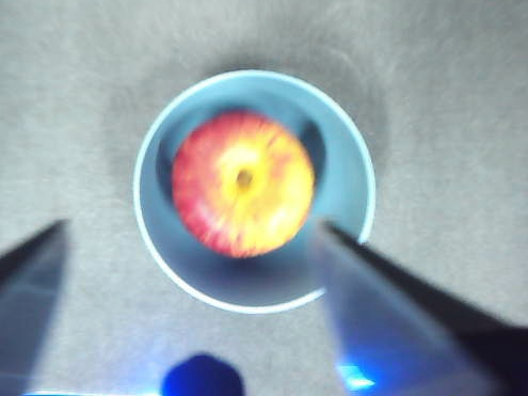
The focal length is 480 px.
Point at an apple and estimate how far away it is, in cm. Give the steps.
Pixel: (243, 176)
Edges: (191, 133), (293, 235)
Apparent size = √((293 - 191)² + (235 - 133)²) = 144 px
True size ≈ 7.1 cm
Depth = focal length · true size / apparent size = 480 · 7.1 / 144 = 23.7 cm
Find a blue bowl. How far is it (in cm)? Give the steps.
Pixel: (274, 281)
Edges: (176, 283), (328, 96)
Apparent size = √((328 - 176)² + (283 - 96)²) = 241 px
True size ≈ 12.3 cm
Depth = focal length · true size / apparent size = 480 · 12.3 / 241 = 24.5 cm
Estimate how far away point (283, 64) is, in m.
0.301
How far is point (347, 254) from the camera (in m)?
0.107
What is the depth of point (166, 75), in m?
0.313
